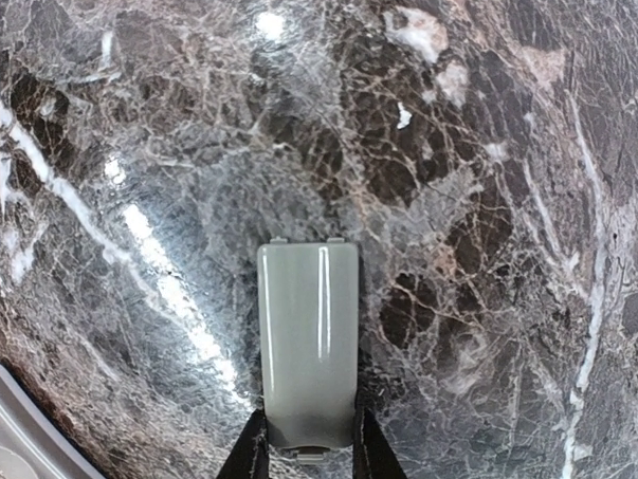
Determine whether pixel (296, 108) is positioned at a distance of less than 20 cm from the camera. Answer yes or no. yes
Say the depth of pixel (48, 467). From the viewpoint of this photo, pixel (48, 467) is 8.6 cm away.
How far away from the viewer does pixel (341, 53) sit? The z-distance from the camera to pixel (341, 53) is 7.8 cm.
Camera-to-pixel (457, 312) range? The range from the camera to pixel (457, 312) is 8.9 cm.
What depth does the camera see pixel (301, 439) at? The image puts pixel (301, 439) at a depth of 8.5 cm.
